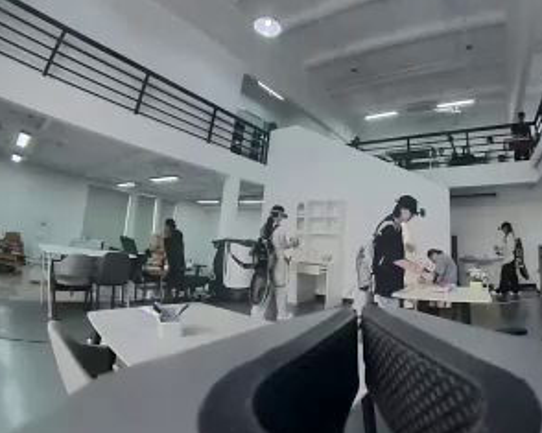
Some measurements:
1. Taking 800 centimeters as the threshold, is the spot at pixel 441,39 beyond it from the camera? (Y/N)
N
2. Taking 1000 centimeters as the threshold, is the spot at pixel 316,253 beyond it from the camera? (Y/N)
N
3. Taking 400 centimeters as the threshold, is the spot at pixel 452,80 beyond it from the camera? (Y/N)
Y
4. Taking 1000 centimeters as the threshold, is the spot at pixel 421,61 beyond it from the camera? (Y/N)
N
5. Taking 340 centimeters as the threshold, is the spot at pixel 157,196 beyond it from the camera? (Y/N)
Y
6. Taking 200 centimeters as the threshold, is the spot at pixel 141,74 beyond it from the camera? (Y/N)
Y
